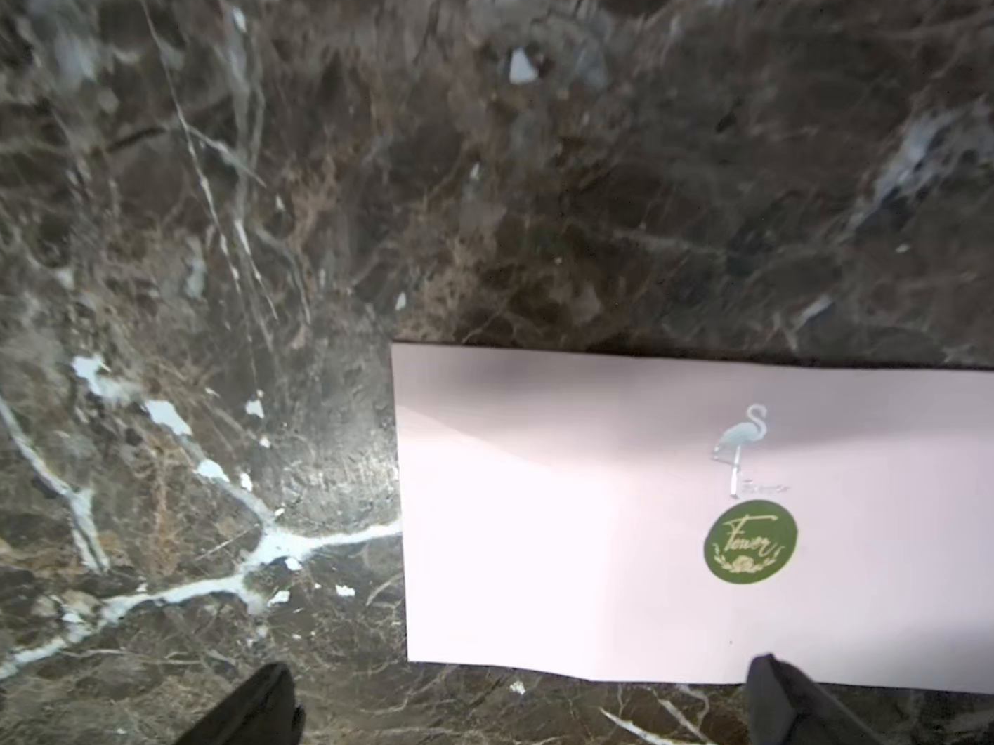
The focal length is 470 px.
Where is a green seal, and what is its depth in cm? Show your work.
Location: (750, 538)
Opposite edges: (705, 542), (795, 542)
Size in the image = 795 - 705 = 90 px
Physical size ≈ 3.0 cm
Distance = focal length × physical size / size in the image = 470 × 3.0 / 90 = 15.7 cm
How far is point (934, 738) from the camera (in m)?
0.187
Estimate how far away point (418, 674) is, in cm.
18.1
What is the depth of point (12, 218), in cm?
13.0
